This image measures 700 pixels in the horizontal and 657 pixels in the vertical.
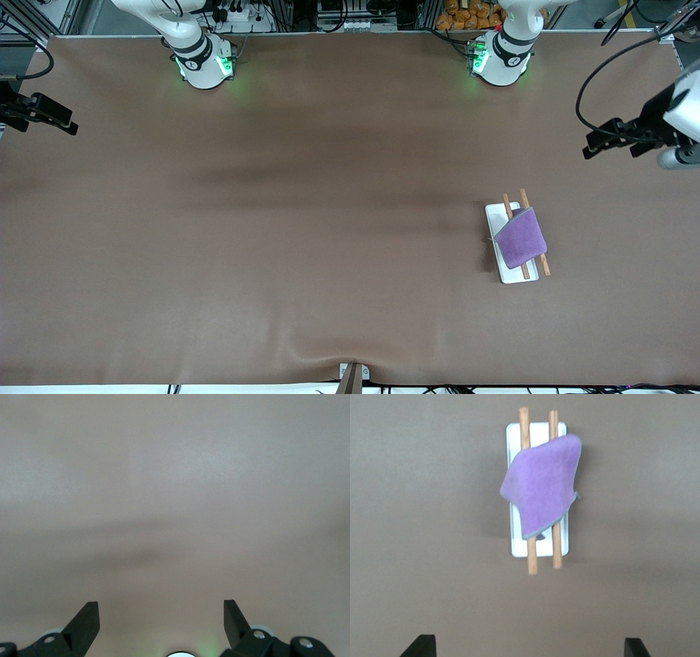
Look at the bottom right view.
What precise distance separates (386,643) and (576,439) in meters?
0.52

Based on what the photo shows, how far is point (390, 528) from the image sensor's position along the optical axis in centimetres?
60.4

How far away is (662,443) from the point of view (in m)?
0.56

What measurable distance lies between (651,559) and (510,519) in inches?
10.93

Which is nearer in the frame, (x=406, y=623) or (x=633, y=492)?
(x=633, y=492)

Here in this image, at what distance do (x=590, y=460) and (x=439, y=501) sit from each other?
0.934 feet

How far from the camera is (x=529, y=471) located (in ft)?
1.48

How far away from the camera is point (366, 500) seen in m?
0.60

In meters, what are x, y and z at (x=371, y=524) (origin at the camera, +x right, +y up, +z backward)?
(-0.278, 0.001, -0.604)

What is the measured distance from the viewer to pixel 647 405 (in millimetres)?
558

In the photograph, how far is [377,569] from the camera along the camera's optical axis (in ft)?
2.02

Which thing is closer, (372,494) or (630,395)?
(630,395)

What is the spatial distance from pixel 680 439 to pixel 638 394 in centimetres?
11.1

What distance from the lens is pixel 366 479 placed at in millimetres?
595

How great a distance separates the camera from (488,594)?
613mm

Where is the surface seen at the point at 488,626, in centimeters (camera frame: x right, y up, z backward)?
(-7.1, -19.5, -62.0)

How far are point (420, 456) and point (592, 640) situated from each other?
1.553 ft

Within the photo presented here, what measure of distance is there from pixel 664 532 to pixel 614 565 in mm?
112

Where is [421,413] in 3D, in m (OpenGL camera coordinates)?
(-0.180, 0.194, -0.577)

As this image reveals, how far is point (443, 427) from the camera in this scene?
0.58 metres

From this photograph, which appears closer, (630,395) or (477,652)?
(630,395)
